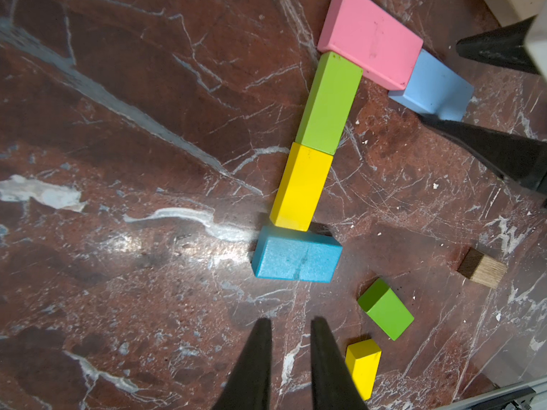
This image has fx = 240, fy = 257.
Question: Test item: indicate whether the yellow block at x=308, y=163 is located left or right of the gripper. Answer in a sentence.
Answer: In this image, the yellow block at x=308, y=163 sits on the gripper's right.

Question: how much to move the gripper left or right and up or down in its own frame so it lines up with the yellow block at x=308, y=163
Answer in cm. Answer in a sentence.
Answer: Aligning the claw with the yellow block at x=308, y=163 in the gripper frame takes 1.0cm right and 3.7cm up.

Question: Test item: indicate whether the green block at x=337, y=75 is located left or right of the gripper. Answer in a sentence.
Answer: In this image, the green block at x=337, y=75 sits on the gripper's right.

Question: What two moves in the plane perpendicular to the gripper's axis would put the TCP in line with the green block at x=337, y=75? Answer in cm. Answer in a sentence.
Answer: The in-plane displacement from the gripper axis to the green block at x=337, y=75 amounts to 2.6cm right and 8.2cm up.

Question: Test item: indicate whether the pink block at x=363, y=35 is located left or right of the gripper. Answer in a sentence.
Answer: In this image, the pink block at x=363, y=35 sits on the gripper's right.

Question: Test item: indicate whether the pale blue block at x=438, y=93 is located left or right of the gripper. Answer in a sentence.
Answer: In this image, the pale blue block at x=438, y=93 sits on the gripper's right.

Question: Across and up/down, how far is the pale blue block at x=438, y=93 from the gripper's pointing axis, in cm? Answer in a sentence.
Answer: The alignment correction needed for the pale blue block at x=438, y=93 in the tool frame is 10.0cm right and 7.1cm up.

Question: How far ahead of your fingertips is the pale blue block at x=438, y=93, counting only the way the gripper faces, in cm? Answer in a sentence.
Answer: The gripper's remaining advance to be level with the pale blue block at x=438, y=93 is 11.4cm.

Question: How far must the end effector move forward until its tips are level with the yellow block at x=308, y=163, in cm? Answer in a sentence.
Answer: Measured along the approach axis, the fingertips are short of the yellow block at x=308, y=163 by 7.8cm.

